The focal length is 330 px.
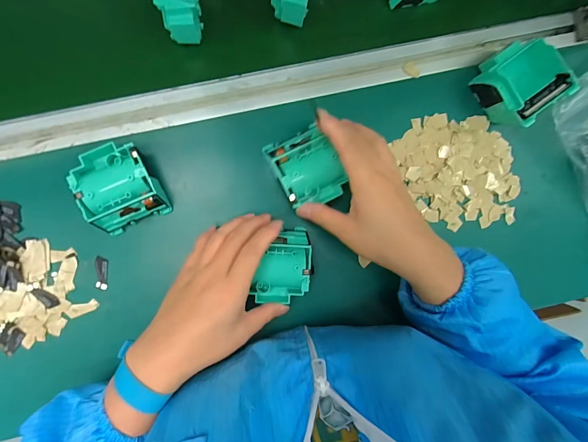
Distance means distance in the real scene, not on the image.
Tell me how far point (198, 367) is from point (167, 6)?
0.318 m

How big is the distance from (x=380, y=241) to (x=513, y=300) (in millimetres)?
128

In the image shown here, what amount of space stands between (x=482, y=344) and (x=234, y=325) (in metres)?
0.224

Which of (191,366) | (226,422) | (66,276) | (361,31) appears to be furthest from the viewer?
(361,31)

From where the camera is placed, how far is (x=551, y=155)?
1.316ft

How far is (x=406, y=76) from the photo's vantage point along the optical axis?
0.393 meters

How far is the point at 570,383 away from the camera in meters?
0.315

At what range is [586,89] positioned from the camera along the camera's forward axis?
0.376 metres

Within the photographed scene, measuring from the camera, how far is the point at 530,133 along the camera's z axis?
1.298 ft

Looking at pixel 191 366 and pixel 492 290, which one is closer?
pixel 191 366

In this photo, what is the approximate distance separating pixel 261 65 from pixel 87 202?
0.246 metres

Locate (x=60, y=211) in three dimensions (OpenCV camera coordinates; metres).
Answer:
(-0.254, -0.010, 0.350)

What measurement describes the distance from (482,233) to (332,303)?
19.7cm

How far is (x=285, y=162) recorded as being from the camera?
349 mm

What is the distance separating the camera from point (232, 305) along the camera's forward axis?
0.288m

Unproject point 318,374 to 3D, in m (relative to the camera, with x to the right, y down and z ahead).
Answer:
(0.017, 0.110, 0.232)

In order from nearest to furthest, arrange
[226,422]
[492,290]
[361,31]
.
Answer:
[226,422], [492,290], [361,31]

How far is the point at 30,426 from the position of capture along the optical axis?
0.261 meters

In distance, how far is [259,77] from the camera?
37.7 cm

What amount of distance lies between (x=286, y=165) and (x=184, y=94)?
0.142m

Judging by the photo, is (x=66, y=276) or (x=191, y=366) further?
(x=66, y=276)

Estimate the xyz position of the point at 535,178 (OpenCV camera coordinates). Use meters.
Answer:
(0.281, -0.047, 0.408)

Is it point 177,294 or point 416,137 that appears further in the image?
point 416,137
